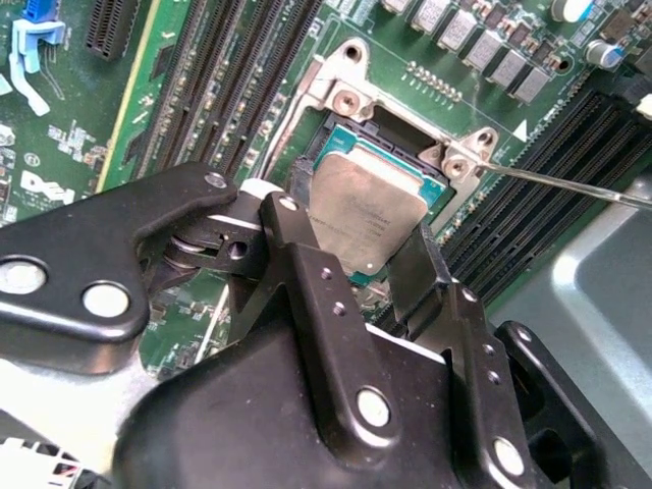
Q: what depth is the thin silvery locking lever at pixel x=571, y=187 at
Give it in meters.
A: It's about 0.118 m away.
Q: Give a pixel on the cpu, and its distance along the optical axis in meters.
A: x=369, y=204, 0.143 m
